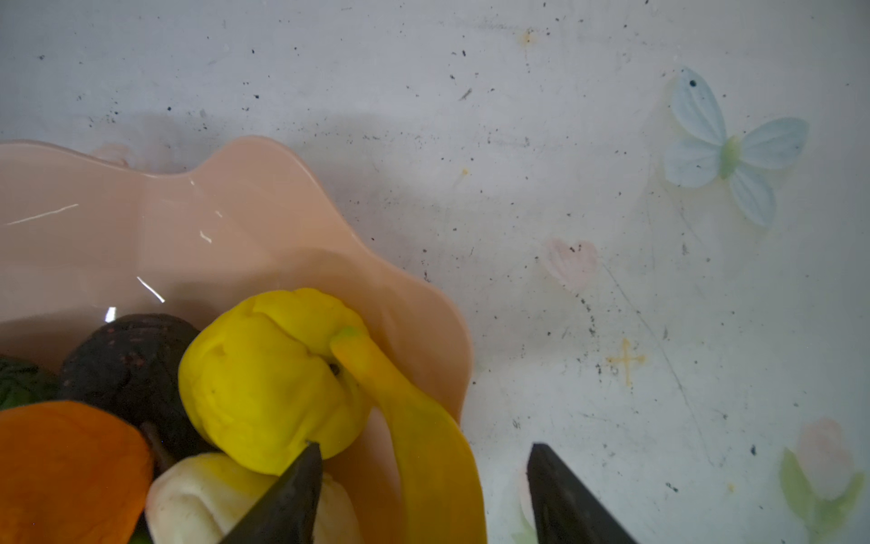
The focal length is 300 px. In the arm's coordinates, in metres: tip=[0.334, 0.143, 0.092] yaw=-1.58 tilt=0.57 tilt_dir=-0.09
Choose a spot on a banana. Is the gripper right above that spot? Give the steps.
Banana: pixel (424, 448)
Spot straight below the gripper: (422, 456)
Gap right in the image ≈ 0.001 m
Gap up in the image ≈ 0.002 m
Image right, in the arm's axes = (cos(yaw), sin(yaw)) = (cos(-1.58), sin(-1.58)) = (-0.009, -1.000)
Image up, in the arm's axes = (-sin(yaw), cos(yaw)) = (1.000, -0.009)
Move = gap right · image right + gap up · image up = 0.001 · (-0.009, -1.000) + 0.002 · (1.000, -0.009) = (0.002, -0.001) m
Goal = tip + move = (0.334, 0.143) + (0.002, -0.001) = (0.336, 0.142) m
Length of the move = √(0.002² + (-0.001)²) = 0.002 m
Lined up (within 0.02 m)? 0.002 < 0.02, so yes
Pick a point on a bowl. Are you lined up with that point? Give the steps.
Bowl: pixel (188, 225)
Spot straight below the gripper: (422, 456)
Gap right in the image ≈ -0.106 m
Gap up in the image ≈ 0.082 m
Image right, in the arm's axes = (cos(yaw), sin(yaw)) = (cos(-1.58), sin(-1.58)) = (-0.009, -1.000)
Image up, in the arm's axes = (-sin(yaw), cos(yaw)) = (1.000, -0.009)
Move = gap right · image right + gap up · image up = -0.106 · (-0.009, -1.000) + 0.082 · (1.000, -0.009) = (0.083, 0.105) m
Goal = tip + move = (0.334, 0.143) + (0.083, 0.105) = (0.417, 0.248) m
Length of the move = √(0.083² + 0.105²) = 0.134 m
Lined up (within 0.02 m)? 0.134 ≥ 0.02, so no
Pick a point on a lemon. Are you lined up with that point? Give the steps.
Lemon: pixel (268, 376)
Spot straight below the gripper: (422, 456)
Gap right in the image ≈ -0.048 m
Gap up in the image ≈ 0.025 m
Image right, in the arm's axes = (cos(yaw), sin(yaw)) = (cos(-1.58), sin(-1.58)) = (-0.009, -1.000)
Image up, in the arm's axes = (-sin(yaw), cos(yaw)) = (1.000, -0.009)
Move = gap right · image right + gap up · image up = -0.048 · (-0.009, -1.000) + 0.025 · (1.000, -0.009) = (0.025, 0.048) m
Goal = tip + move = (0.334, 0.143) + (0.025, 0.048) = (0.359, 0.191) m
Length of the move = √(0.025² + 0.048²) = 0.054 m
Lined up (within 0.02 m)? 0.054 ≥ 0.02, so no
